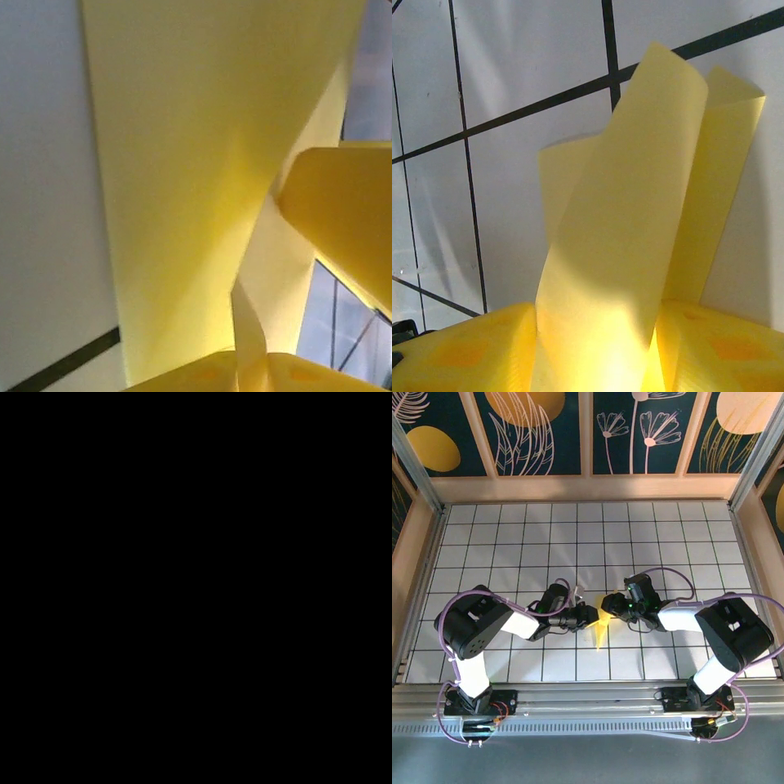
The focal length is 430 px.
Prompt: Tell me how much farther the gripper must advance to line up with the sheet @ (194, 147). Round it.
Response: 3 cm

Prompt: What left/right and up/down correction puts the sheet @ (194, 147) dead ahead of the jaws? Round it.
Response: 1 cm left and 4 cm up

